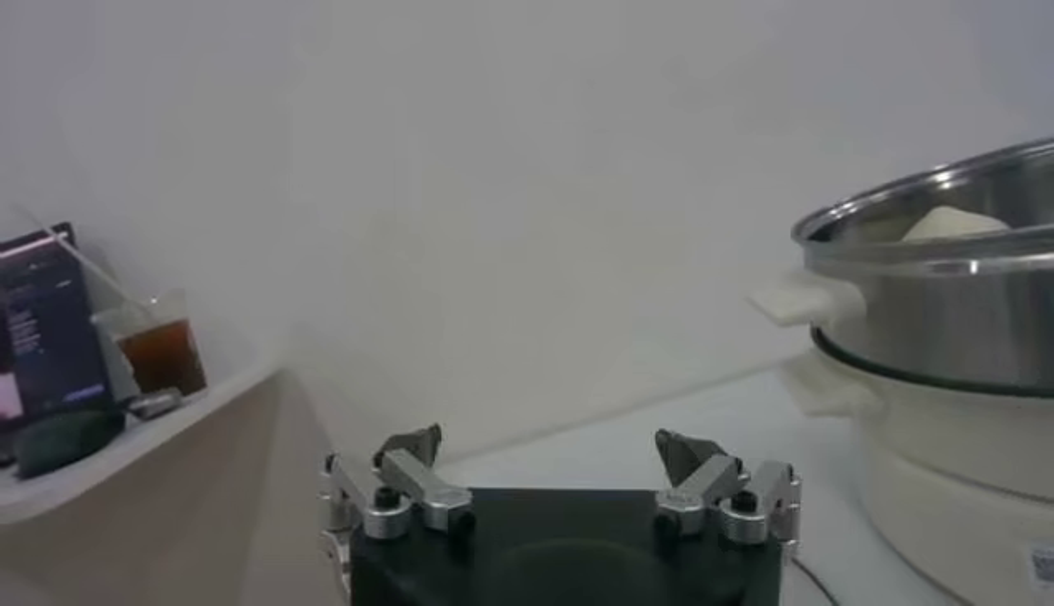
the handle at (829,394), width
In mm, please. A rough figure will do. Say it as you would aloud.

Thirty-two millimetres

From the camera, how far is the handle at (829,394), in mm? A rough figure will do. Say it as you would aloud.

Three hundred twelve millimetres

